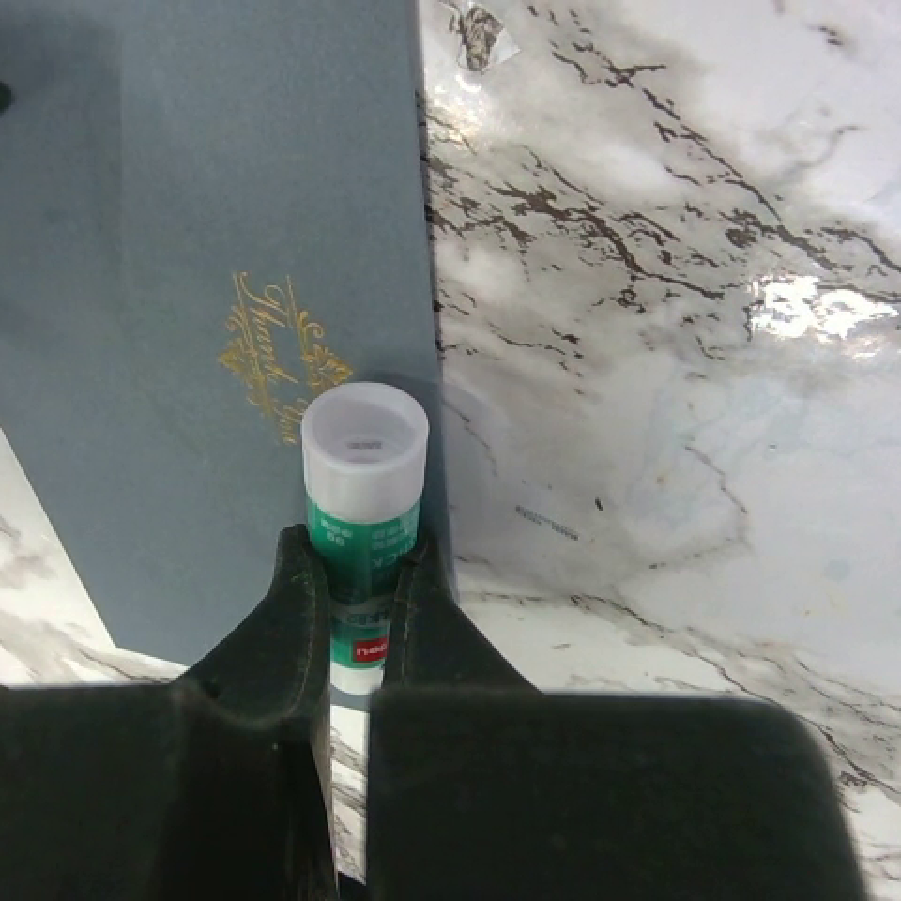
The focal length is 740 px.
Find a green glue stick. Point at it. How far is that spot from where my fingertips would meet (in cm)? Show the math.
Where the fingertips would meet: at (376, 552), depth ≈ 14.9 cm
Green glue stick: at (366, 430), depth ≈ 11.3 cm
Forward = object depth − fingertip depth = 11.3 − 14.9 = -3.6 cm
Right of the fingertips ≈ 0.0 cm
Down from the fingertips ≈ -2.3 cm
Straight-line distance = √(forward² + right² + down²) = √((-3.6)² + 0.0² + (-2.3)²) = 4.3 cm
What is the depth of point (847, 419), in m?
0.105
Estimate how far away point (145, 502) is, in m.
0.171
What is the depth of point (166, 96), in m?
0.108
